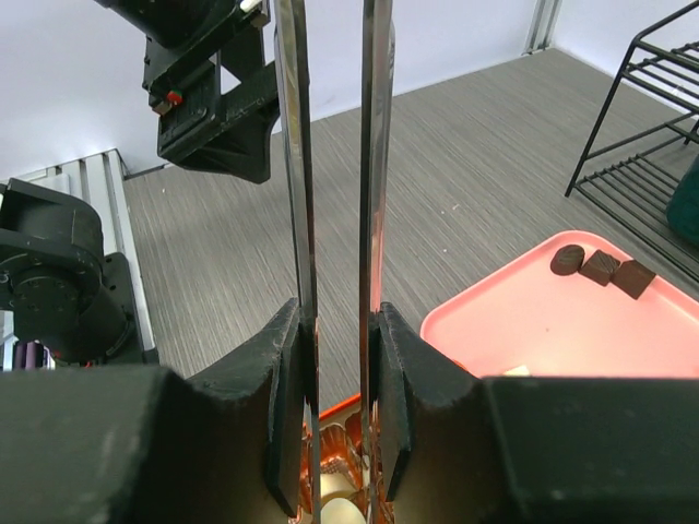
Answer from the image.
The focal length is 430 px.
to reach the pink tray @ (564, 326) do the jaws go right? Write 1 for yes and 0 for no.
1

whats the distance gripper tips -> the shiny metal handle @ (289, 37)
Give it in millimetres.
95 millimetres

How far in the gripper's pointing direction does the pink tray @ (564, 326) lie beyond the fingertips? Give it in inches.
4.3 inches

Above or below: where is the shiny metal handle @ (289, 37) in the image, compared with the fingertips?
above

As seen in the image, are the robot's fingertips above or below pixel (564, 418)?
above

